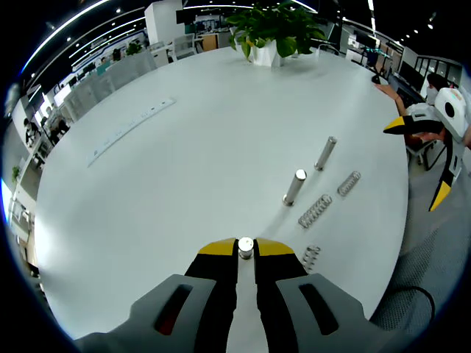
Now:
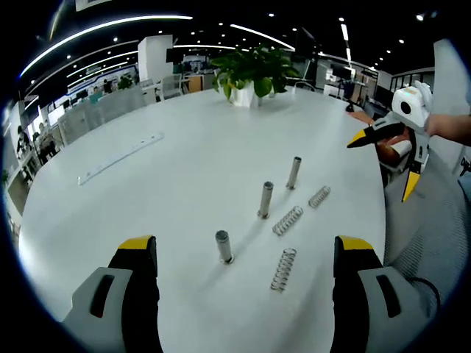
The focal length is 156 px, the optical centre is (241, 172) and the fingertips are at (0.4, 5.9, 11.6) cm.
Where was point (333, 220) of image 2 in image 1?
[360, 213]
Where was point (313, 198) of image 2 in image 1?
[342, 185]
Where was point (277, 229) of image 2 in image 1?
[303, 222]
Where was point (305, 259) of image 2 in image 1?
[328, 258]
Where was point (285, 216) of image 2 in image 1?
[313, 206]
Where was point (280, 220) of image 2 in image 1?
[306, 211]
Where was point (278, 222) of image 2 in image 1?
[305, 213]
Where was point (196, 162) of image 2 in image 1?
[213, 130]
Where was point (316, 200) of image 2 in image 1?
[346, 187]
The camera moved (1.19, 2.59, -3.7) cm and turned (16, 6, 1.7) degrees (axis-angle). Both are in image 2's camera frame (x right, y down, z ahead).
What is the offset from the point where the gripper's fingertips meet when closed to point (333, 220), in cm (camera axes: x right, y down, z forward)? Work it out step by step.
Match in image 1: (360, 213)
Lens distortion: large, but it has little effect on this depth
Corrected for the turn = (360, 213) rotated by (-16, -6, -1.7) degrees = (349, 256)
Shift in y = 256 - 220 = 36 px
Pixels from centre = 256 - 172 = 84 px
Depth = (focal length × move down - pixels from centre × move ahead) / shift = (156 × 2.59 - 84 × (-3.7)) / 36 = (404.04 - (-310.8)) / 36 = 714.84 / 36 = 19.9 cm
Right of the camera ≈ 14.0 cm
Down from the camera ≈ 7.4 cm
From the fingertips = (right, down, depth) - fingertips = (14.0, 7.4, 19.9) - (0.4, 5.9, 11.6) = (13.6, 1.5, 8.3) cm
Between the fingers? no
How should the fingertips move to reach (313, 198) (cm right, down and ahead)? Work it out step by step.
Match in image 1: (342, 185)
Lens distortion: large, but it has little effect on this depth
Corrected for the turn = (342, 185) rotated by (-16, -6, -1.7) degrees = (326, 226)
Shift in y = 226 - 198 = 28 px
Pixels from centre = 226 - 172 = 54 px
Depth = (focal length × move down - pixels from centre × move ahead) / shift = (156 × 2.59 - 54 × (-3.7)) / 28 = (404.04 - (-199.8)) / 28 = 603.84 / 28 = 21.6 cm
Right of the camera ≈ 10.8 cm
Down from the camera ≈ 4.1 cm
From the fingertips = (right, down, depth) - fingertips = (10.8, 4.1, 21.6) - (0.4, 5.9, 11.6) = (10.4, -1.8, 10.0) cm
Between the fingers? no
